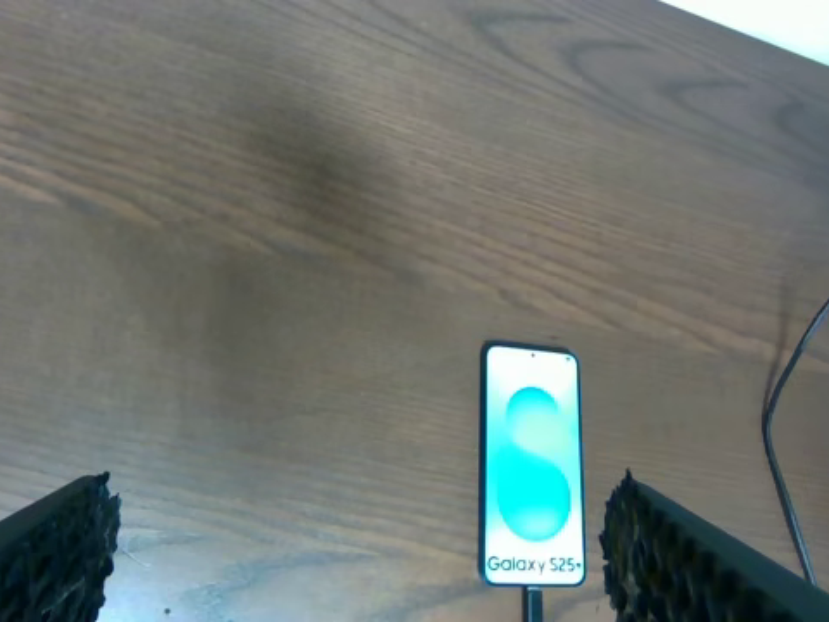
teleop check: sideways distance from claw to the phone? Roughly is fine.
114mm to the right
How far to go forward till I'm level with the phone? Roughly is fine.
roughly 234mm
